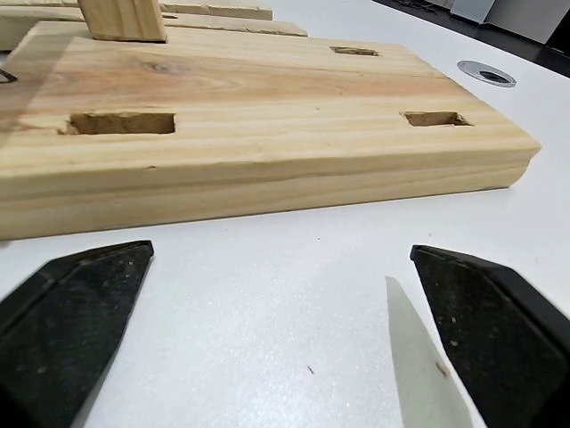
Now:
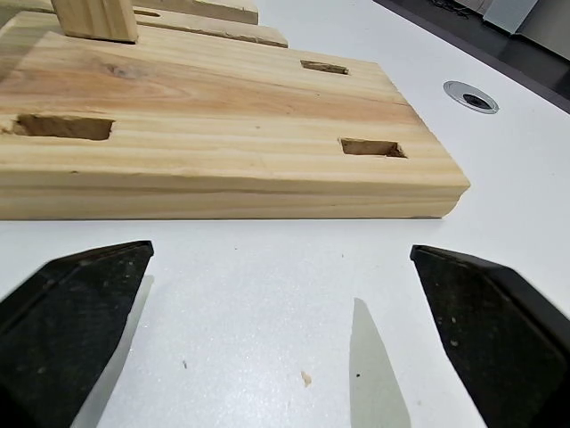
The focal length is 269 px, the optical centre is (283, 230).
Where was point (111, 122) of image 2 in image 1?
[172, 115]
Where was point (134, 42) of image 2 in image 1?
[165, 41]
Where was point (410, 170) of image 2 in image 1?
[482, 137]
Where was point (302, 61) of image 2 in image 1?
[331, 48]
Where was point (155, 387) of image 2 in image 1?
[285, 397]
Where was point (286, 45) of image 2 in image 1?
[306, 35]
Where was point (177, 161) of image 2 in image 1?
[253, 148]
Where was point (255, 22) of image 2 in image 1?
[269, 18]
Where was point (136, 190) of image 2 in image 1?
[213, 184]
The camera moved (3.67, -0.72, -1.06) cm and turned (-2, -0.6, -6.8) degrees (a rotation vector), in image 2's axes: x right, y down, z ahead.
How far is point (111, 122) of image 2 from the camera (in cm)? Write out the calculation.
In image 1: (172, 115)
Lens distortion: small
Without the rotation = (172, 115) rotated by (2, 0.6, 6.8) degrees = (189, 92)
Disparity in x = 189 - 111 = 78 px
Pixels from centre = 189 - 283 = -94 px
Depth = (focal length * move right - pixels from centre * move ahead) / disparity = (269 * 3.67 - (-94) * (-1.06)) / 78 = (987.23 - 99.64) / 78 = 887.59 / 78 = 11.4 cm
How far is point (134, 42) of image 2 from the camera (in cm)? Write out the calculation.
In image 1: (165, 41)
Lens distortion: small
Without the rotation = (165, 41) rotated by (2, 0.6, 6.8) degrees = (189, 15)
Disparity in x = 189 - 134 = 55 px
Pixels from centre = 189 - 283 = -94 px
Depth = (focal length * move right - pixels from centre * move ahead) / disparity = (269 * 3.67 - (-94) * (-1.06)) / 55 = (987.23 - 99.64) / 55 = 887.59 / 55 = 16.1 cm
